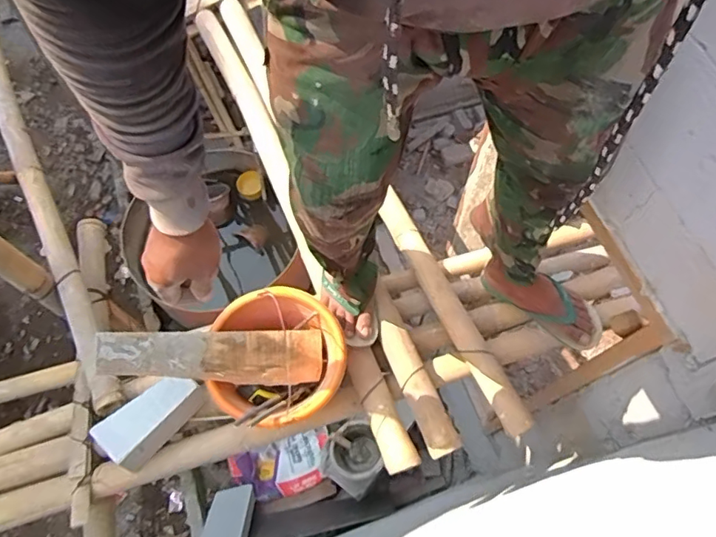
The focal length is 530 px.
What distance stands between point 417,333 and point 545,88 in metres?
0.65

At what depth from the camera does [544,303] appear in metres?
1.18

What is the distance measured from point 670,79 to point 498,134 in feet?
0.85

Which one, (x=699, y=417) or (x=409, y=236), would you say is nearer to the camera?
(x=699, y=417)

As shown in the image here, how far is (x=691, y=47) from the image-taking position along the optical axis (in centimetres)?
70.4

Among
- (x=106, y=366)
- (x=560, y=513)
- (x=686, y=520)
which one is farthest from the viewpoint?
(x=560, y=513)

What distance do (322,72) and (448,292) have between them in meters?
0.69

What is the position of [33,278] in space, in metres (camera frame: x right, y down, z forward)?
(-0.668, 0.021, 1.090)

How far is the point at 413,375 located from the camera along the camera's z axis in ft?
3.48

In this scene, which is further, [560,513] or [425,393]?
[560,513]

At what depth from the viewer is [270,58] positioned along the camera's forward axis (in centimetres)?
55.3

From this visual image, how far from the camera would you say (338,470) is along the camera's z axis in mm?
2542

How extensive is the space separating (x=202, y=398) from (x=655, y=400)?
91.2 centimetres

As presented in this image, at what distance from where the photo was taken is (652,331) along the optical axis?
38.67 inches

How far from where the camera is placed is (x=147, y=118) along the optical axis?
0.46m

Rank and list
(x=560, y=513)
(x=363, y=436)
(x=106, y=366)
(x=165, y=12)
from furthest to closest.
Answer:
(x=363, y=436), (x=560, y=513), (x=106, y=366), (x=165, y=12)

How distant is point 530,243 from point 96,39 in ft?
2.70

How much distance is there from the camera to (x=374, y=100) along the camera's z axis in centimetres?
56.4

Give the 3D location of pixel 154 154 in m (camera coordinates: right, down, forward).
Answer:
(-0.182, -0.102, 0.475)

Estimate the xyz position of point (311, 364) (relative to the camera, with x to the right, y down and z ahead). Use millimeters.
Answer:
(-92, 188, 1032)

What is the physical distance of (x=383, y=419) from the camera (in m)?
1.03

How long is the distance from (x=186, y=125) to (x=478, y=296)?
2.892 feet

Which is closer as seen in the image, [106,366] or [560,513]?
[106,366]
